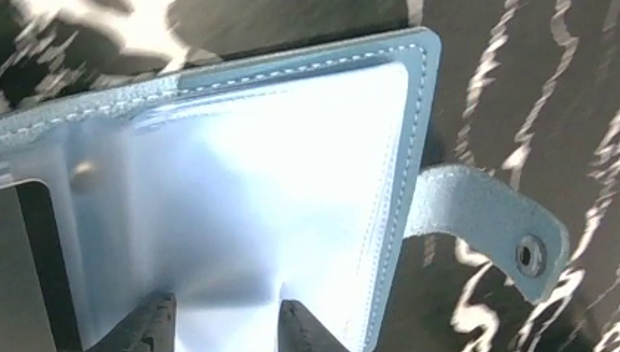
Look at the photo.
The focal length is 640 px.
What is the depth value of the point at (x=84, y=264)? Approximately 12.5 centimeters.
Is the point at (x=124, y=87) farther from the camera than the point at (x=330, y=234), or is it the other way around? Farther: the point at (x=330, y=234)
Distance from the point at (x=124, y=87) to the point at (x=84, y=264)? ~3.8 centimeters
